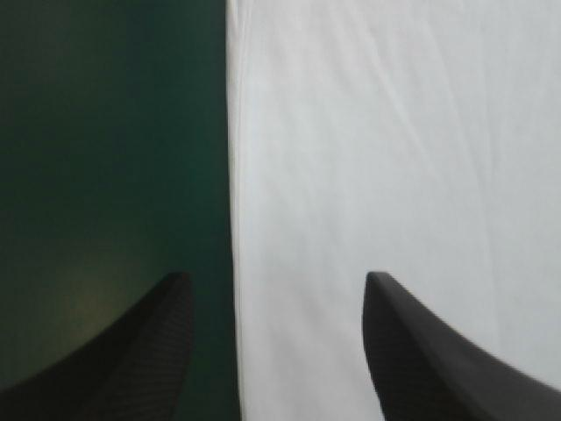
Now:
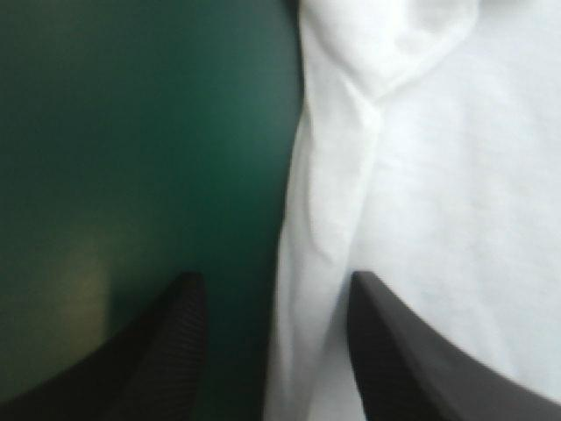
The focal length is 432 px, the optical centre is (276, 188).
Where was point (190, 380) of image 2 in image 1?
on the gripper
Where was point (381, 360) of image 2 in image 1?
on the gripper
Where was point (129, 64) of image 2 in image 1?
out of view
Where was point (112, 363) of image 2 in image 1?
on the gripper
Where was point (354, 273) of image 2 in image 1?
on the gripper
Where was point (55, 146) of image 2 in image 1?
out of view
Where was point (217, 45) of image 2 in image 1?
out of view
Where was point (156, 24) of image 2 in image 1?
out of view
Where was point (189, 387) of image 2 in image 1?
on the gripper
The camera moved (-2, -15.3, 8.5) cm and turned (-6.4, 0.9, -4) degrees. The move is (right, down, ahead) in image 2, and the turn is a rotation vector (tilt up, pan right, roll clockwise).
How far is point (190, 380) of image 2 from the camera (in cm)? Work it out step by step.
In image 1: it moves with the camera, so can't triangulate
Depth ≈ 10.2 cm
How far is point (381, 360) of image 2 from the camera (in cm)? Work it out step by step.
In image 1: it moves with the camera, so can't triangulate
Depth ≈ 9.0 cm
